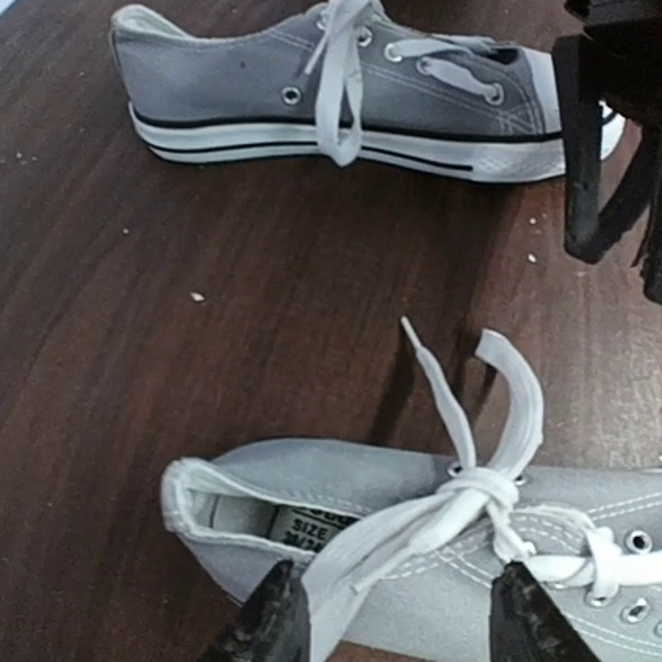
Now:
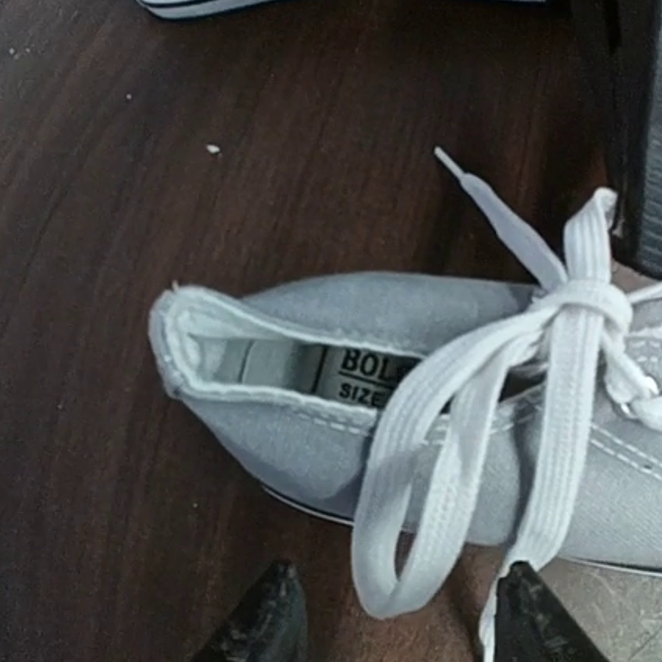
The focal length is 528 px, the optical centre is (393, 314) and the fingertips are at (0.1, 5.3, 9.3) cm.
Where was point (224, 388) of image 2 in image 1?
[215, 535]
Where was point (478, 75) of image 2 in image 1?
[431, 253]
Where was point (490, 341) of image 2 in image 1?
[404, 516]
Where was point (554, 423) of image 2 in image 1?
[449, 573]
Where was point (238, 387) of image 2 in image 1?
[224, 534]
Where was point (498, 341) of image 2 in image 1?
[410, 516]
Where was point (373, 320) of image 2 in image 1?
[324, 485]
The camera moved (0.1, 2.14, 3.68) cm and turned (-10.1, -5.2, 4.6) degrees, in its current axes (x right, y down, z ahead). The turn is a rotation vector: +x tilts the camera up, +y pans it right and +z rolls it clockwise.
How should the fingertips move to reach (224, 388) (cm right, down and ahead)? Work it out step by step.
In image 1: (215, 535)
Lens distortion: too large to triangulate
Depth: about 9.4 cm
Right of the camera = (x - centre x) * depth / focal length = (224 - 393) * 9.4 / 528 = -3.0 cm
Down from the camera = (y - centre y) * depth / focal length = (388 - 314) * 9.4 / 528 = 1.3 cm
Offset = (right, down, depth) - fingertips = (-3.0, 1.3, 9.4) - (0.1, 5.3, 9.3) = (-3.1, -4.0, 0.1) cm
If I closed now, would that point be between the fingertips? no
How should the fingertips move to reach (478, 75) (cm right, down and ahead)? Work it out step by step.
In image 1: (431, 253)
Lens distortion: too large to triangulate
Depth: about 18.8 cm
Right of the camera: about 3.3 cm
Down from the camera: about -9.2 cm
Offset = (right, down, depth) - fingertips = (3.3, -9.2, 18.8) - (0.1, 5.3, 9.3) = (3.2, -14.5, 9.5) cm
If I closed now, would that point be between the fingertips? no
